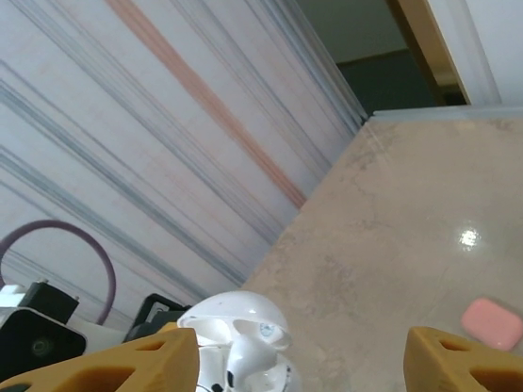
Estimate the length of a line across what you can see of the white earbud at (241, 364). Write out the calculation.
Actual size ~ 1.9 cm
Opposite edges: (226, 380), (265, 342)
Size in the image = sqrt((265 - 226)**2 + (380 - 342)**2) = 54 px
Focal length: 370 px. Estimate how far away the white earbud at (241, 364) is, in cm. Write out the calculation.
Distance from the camera = focal length * actual size / size in the image = 370 * 1.9 / 54 = 13.0 cm
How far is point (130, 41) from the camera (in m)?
0.62
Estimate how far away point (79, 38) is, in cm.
58.0
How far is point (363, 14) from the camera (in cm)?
282.3
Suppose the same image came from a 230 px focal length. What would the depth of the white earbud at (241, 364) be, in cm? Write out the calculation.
Distance from the camera = focal length * actual size / size in the image = 230 * 1.9 / 54 = 8.1 cm
